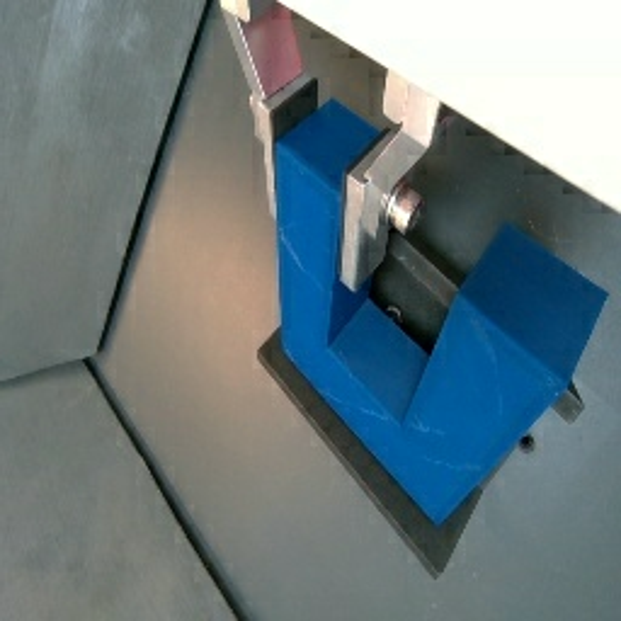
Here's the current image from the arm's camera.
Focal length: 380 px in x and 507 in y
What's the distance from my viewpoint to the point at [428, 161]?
approx. 19.4 cm
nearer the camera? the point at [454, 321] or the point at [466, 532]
the point at [454, 321]
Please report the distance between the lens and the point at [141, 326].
approx. 30.8 cm
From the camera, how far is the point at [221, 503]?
approx. 27.7 cm
